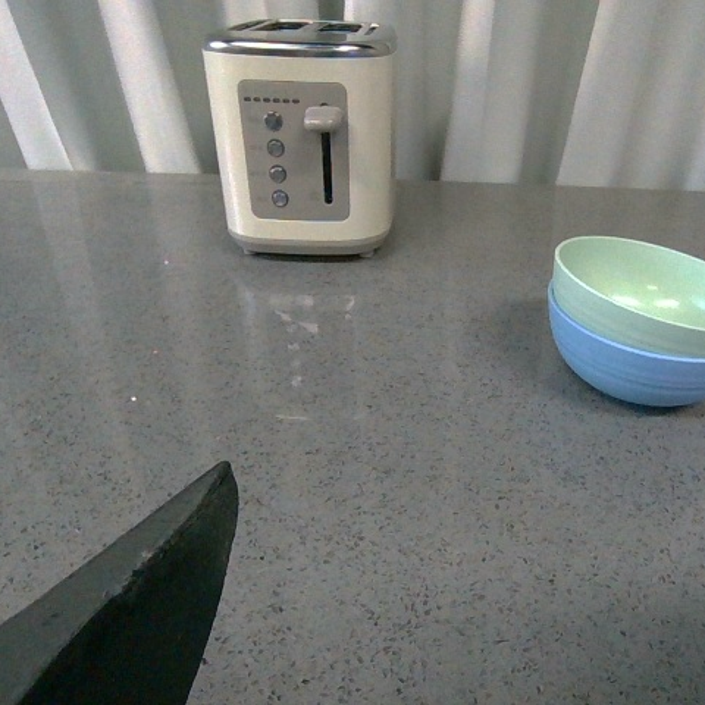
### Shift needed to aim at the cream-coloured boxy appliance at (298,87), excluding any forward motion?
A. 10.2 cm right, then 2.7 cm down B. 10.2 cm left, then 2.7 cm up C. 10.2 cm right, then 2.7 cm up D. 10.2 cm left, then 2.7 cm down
B

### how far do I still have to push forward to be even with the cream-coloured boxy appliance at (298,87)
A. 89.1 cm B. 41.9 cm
B

